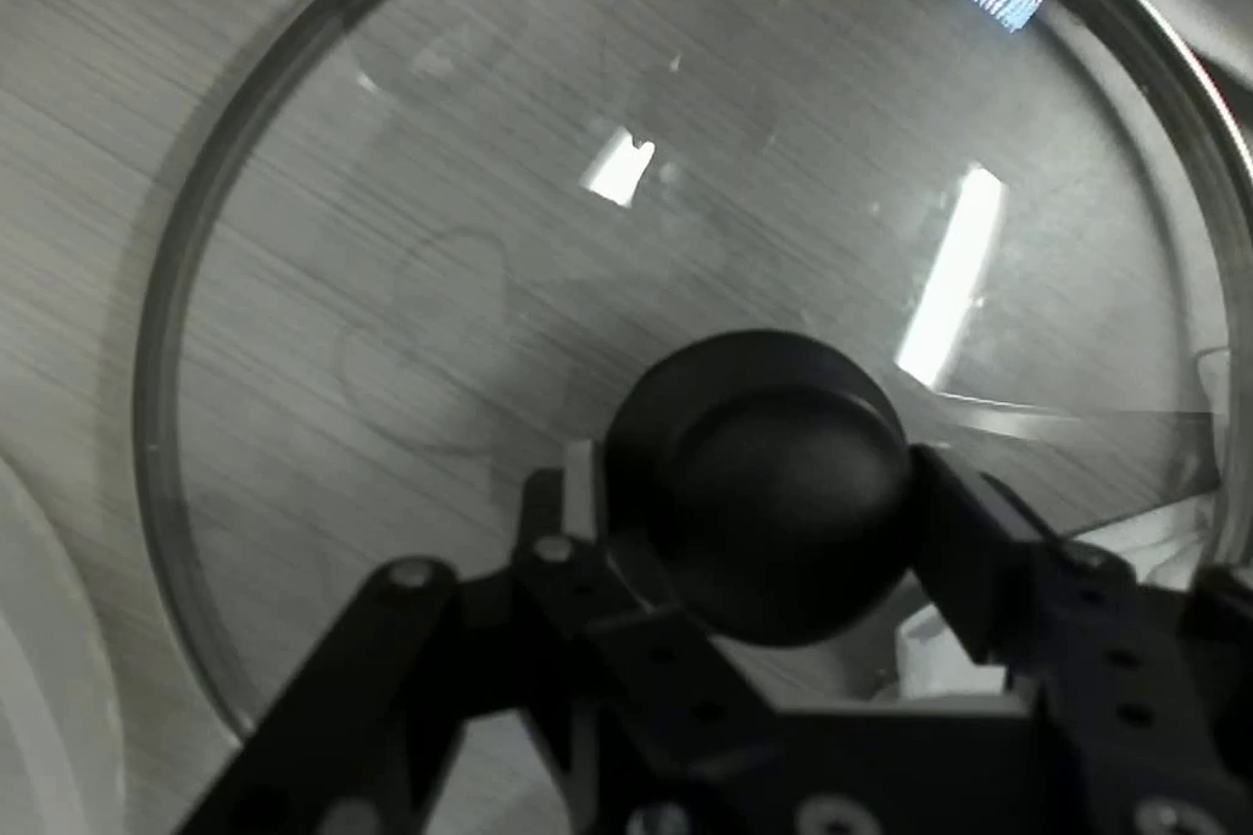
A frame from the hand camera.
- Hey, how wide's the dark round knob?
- 56 mm or so.
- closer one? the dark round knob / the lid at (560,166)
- The dark round knob is closer to the camera.
